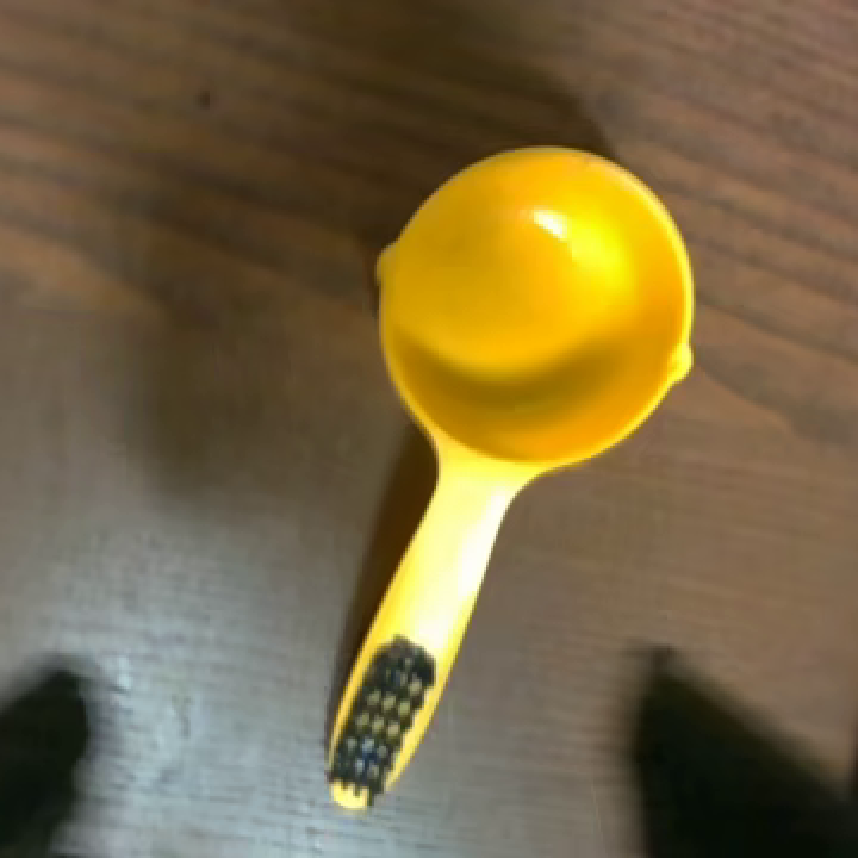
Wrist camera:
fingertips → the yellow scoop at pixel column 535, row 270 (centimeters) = 12.0
